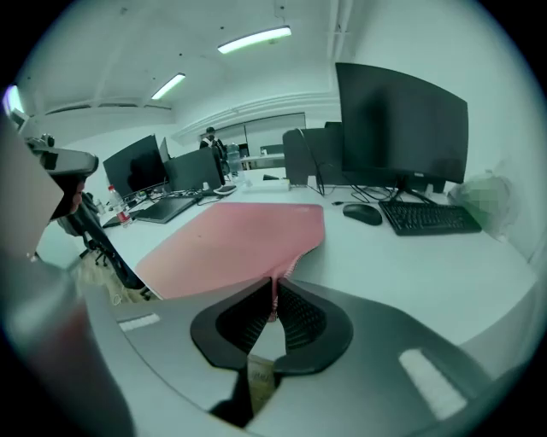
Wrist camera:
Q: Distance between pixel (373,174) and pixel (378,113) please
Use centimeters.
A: Around 25 cm, point to point.
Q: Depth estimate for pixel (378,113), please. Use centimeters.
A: That's 27 cm.
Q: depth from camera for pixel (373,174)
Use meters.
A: Looks like 0.45 m.
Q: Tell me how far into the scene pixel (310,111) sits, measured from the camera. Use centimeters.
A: I'd estimate 259 cm.
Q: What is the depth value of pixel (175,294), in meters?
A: It's about 0.18 m away.
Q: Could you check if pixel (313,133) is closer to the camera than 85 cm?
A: Yep
